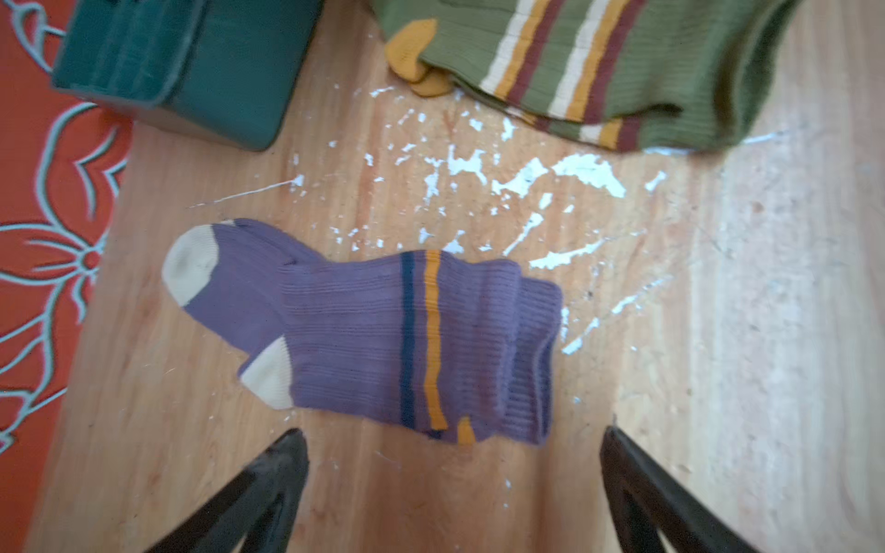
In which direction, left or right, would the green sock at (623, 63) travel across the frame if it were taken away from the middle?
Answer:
right
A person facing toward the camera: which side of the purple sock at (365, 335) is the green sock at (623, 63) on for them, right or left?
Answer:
left
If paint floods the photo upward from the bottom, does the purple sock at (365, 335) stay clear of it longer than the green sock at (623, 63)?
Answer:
no
